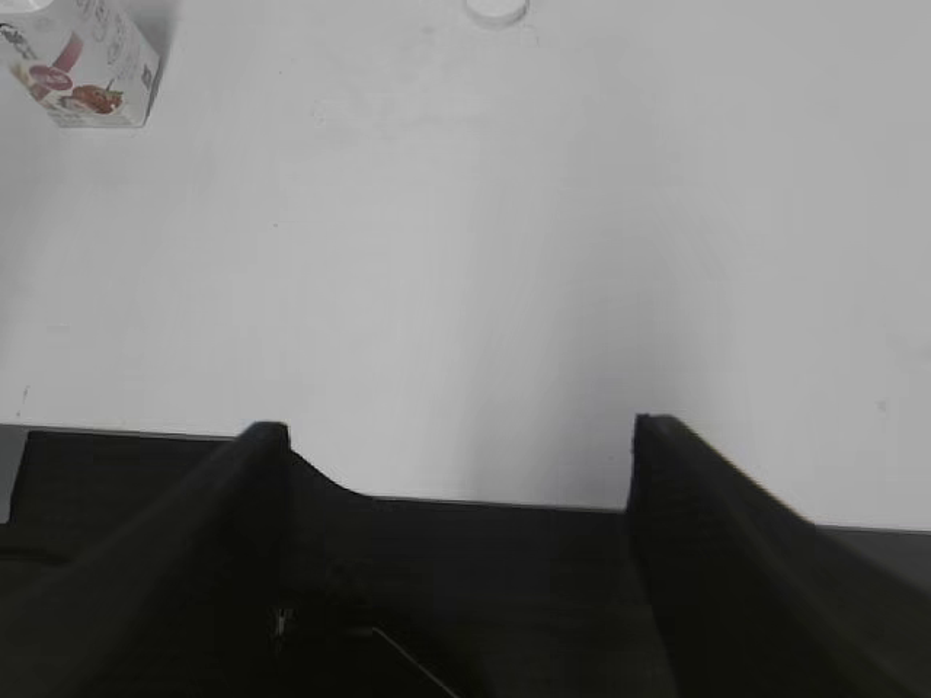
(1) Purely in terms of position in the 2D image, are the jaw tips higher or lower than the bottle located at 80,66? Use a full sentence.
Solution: In the 2D image, the jaw tips appear lower than the bottle located at 80,66.
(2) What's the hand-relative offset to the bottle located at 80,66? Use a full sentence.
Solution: To bring the fingertips to the bottle located at 80,66, the gripper must move 186 mm left, 41 mm up and 289 mm forward.
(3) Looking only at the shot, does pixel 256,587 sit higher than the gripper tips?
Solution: No.
